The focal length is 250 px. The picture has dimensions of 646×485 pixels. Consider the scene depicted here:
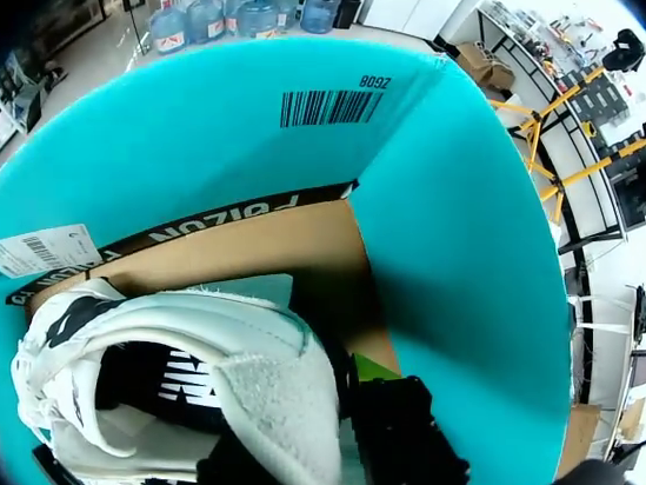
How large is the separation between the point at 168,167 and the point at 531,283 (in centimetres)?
15.5

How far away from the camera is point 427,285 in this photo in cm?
12.7

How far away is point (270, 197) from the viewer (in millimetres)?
163

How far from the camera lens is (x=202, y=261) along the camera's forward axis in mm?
175

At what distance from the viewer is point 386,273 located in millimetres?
171

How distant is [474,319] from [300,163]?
0.12 metres

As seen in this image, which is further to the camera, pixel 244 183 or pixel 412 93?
pixel 244 183

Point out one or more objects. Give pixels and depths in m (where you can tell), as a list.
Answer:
- white shoe (234,374)
- paper tag (40,253)
- shoebox (458,233): 0.097 m

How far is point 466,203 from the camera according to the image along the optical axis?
0.09 meters

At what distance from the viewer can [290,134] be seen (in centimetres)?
10.4

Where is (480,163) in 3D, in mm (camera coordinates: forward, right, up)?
(76, 58, 31)

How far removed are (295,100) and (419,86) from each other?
0.05 metres

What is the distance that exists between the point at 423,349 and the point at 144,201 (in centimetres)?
19.1

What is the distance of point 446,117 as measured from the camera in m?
0.08

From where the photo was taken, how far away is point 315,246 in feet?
0.64

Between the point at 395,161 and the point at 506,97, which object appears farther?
the point at 506,97

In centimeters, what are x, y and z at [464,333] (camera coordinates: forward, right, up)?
(10.3, 7.0, -4.4)

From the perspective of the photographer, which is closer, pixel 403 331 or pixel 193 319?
pixel 193 319
